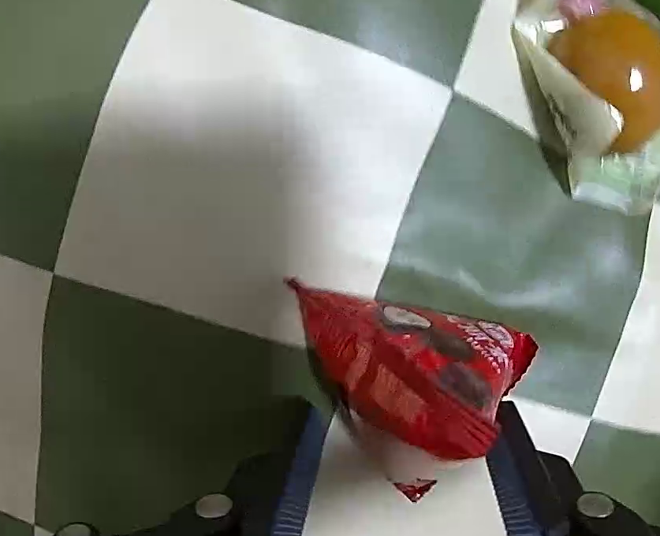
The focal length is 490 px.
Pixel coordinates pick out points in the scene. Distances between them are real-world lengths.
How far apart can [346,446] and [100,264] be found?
0.259 ft

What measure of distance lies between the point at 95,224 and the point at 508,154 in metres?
0.105

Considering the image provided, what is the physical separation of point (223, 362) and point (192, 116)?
5.9 cm

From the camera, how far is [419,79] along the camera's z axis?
0.112m

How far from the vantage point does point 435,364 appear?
96 mm

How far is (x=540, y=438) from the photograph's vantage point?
0.130 m

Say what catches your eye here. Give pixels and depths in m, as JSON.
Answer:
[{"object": "small wrapped snack", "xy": [419, 374], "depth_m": 0.095}, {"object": "egg packet", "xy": [605, 83], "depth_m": 0.107}]

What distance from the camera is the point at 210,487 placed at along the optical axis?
11.9 centimetres

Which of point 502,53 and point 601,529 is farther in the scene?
point 502,53

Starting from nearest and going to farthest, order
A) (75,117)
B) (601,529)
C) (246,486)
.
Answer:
(601,529) → (246,486) → (75,117)

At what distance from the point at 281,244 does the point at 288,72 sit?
0.135 ft

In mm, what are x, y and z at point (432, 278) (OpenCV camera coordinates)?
(26, 3, 120)

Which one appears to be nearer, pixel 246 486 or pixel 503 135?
pixel 246 486

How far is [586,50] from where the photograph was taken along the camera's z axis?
10.8 centimetres

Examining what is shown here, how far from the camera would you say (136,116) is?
0.344ft

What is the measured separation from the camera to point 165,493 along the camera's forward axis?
0.117 m

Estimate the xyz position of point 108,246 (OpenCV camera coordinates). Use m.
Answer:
(-0.054, -0.005, 0.108)

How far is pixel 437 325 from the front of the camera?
107 millimetres
